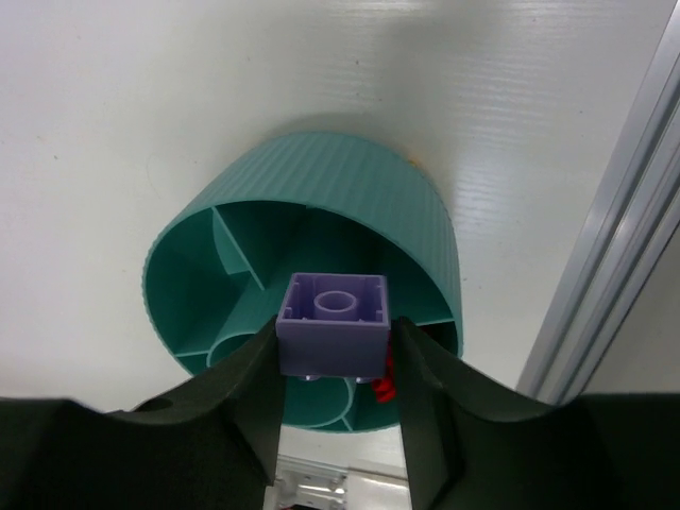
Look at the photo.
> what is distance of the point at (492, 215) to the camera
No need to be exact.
approximately 24 cm
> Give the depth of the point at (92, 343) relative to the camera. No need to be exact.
approximately 40 cm
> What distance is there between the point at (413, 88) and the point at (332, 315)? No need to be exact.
approximately 13 cm
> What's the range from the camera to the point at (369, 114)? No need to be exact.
approximately 22 cm
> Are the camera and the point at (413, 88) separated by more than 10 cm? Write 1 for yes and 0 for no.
1
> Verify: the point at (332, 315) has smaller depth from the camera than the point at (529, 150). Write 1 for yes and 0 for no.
1
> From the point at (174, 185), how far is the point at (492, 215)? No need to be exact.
approximately 20 cm
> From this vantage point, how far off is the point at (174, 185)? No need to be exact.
approximately 27 cm
